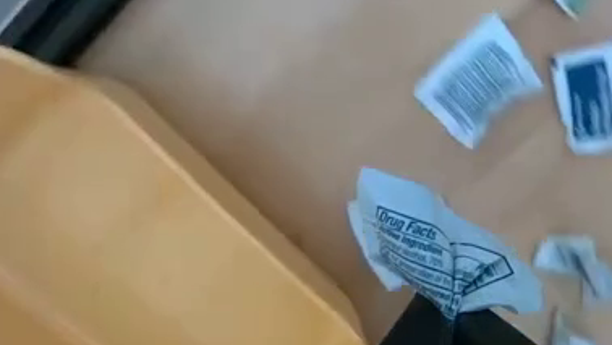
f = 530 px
**which one closer to camera, pixel column 436, row 60 or pixel column 447, row 230?**
pixel column 447, row 230

**which one closer to camera, pixel column 520, row 29 or pixel column 67, row 339?**
pixel column 520, row 29

**I'd like the distance from the camera to pixel column 484, row 141. (Unit: mm)**
232

**Could you estimate how far pixel column 214, row 78 is from the camera (mm)?**
238

